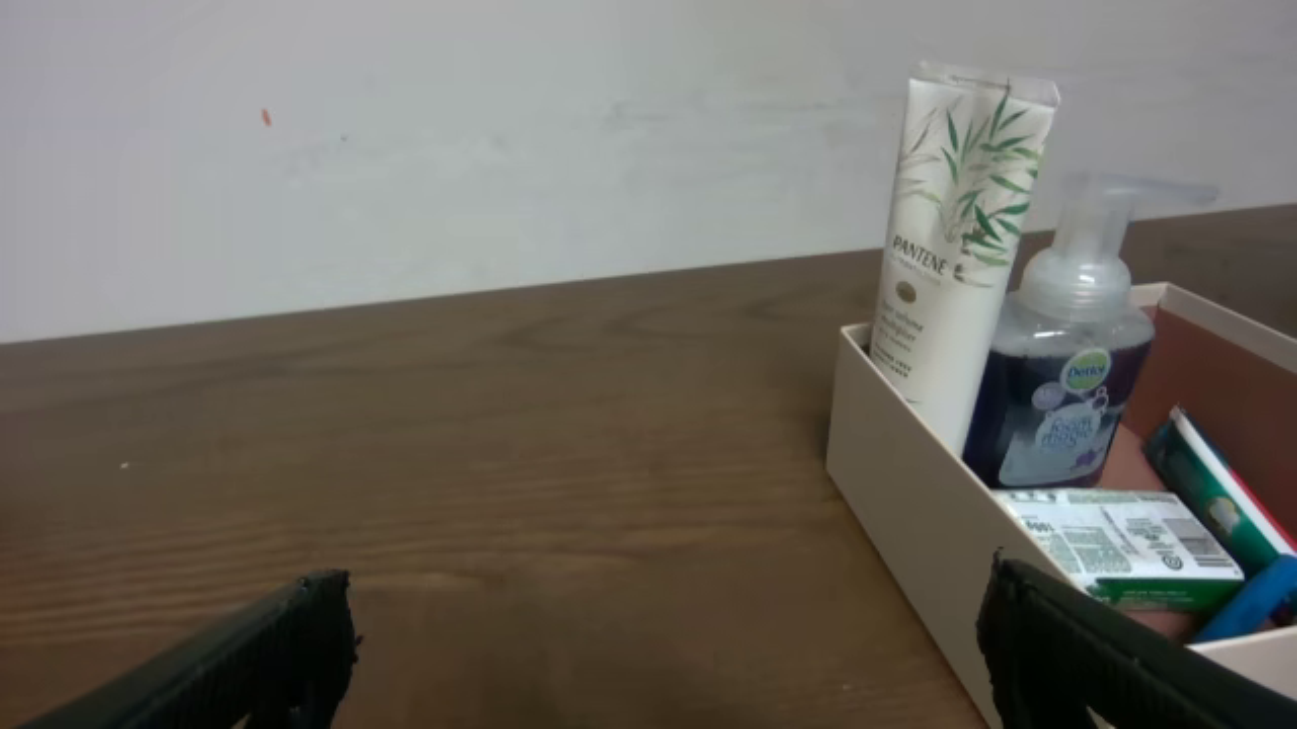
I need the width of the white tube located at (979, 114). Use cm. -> 5.1 cm or so.
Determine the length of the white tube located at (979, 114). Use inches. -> Probably 5.1 in.
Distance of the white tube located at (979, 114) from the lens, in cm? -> About 23.4 cm from the camera.
